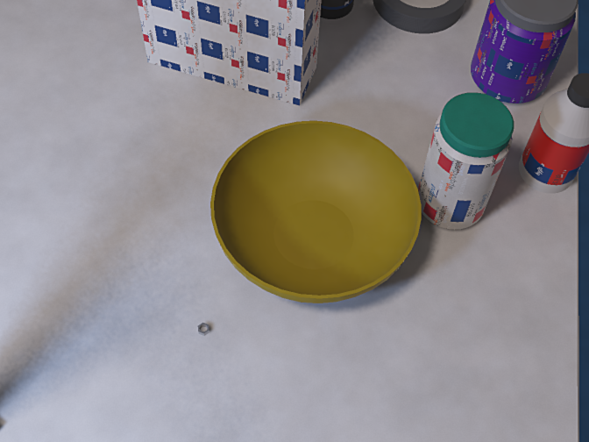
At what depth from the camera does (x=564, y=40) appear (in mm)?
824

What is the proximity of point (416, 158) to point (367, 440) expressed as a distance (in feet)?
0.988

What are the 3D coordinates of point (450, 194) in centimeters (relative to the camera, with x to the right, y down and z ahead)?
(14.2, -2.4, 75.5)

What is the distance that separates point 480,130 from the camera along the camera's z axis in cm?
70.5

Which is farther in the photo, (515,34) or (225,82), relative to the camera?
(225,82)

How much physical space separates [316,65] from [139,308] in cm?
33.9

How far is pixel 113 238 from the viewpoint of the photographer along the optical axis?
31.25 inches

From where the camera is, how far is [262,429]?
70.1 centimetres

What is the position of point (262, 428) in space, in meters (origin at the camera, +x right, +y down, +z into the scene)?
(-0.027, 0.174, 0.701)

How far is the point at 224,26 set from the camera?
2.698 feet

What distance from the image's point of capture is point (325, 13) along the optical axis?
3.108 feet

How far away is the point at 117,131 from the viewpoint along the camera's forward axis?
86.0 cm

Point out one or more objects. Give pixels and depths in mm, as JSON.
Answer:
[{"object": "bottle", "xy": [564, 135], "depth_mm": 759}, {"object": "jar", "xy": [464, 160], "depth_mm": 711}, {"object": "bowl", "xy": [315, 211], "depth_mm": 811}]

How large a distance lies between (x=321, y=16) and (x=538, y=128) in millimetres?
300

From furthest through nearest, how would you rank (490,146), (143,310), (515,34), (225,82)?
(225,82) > (515,34) > (143,310) > (490,146)

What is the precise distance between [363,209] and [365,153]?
0.054 meters

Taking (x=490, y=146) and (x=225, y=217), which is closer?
(x=490, y=146)

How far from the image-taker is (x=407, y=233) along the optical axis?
2.505 ft
